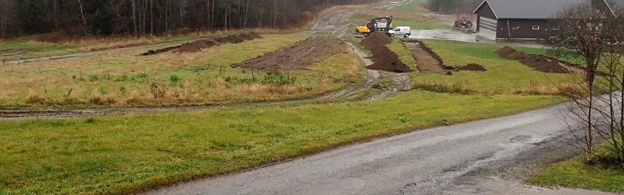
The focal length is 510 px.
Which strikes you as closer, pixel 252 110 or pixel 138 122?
pixel 138 122

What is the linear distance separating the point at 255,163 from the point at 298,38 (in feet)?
185

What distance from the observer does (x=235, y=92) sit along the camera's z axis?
79.1ft

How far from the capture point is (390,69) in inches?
1516

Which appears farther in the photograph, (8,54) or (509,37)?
(509,37)

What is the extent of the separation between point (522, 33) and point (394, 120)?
202ft

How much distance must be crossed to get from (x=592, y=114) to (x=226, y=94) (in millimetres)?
15852

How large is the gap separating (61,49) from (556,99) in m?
46.9

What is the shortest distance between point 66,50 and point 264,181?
4772cm

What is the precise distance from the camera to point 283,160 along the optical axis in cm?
1234

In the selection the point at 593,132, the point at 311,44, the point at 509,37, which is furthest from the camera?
the point at 509,37

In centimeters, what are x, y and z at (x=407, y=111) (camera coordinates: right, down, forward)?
(377, 54, 2002)

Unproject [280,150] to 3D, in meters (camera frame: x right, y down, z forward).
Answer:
(-0.82, 1.35, 12.95)

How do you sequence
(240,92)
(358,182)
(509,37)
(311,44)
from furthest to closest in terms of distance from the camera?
(509,37)
(311,44)
(240,92)
(358,182)

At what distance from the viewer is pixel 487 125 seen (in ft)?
59.3

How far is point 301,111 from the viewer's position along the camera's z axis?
18.7 m

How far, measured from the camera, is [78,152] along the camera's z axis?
11.4m

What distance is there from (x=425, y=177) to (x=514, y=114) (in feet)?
36.2

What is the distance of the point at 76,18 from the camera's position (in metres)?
66.5

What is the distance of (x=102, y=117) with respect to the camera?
53.0 ft

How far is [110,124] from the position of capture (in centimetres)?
1488

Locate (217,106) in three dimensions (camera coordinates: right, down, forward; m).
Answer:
(-3.99, 0.37, 21.33)

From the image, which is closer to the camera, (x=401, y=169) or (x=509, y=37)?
(x=401, y=169)
